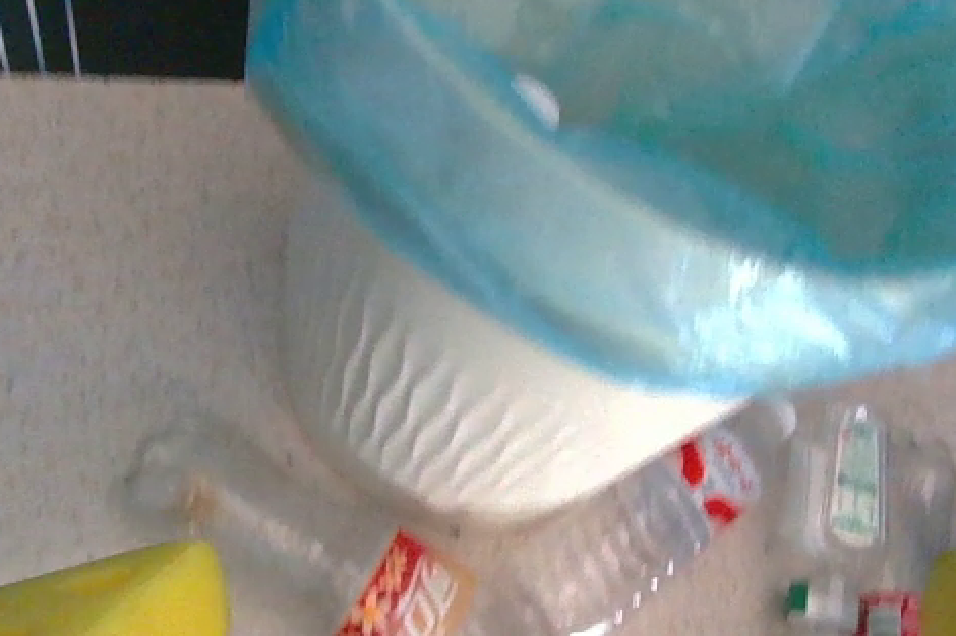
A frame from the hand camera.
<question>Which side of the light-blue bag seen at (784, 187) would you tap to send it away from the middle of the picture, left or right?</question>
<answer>Left</answer>
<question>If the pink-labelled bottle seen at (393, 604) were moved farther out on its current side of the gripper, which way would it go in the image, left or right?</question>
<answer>Left</answer>
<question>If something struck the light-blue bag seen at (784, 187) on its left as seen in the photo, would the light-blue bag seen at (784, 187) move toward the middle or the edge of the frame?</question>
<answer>The edge</answer>
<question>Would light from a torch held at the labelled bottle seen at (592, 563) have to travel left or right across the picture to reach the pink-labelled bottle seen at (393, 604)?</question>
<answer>Left</answer>
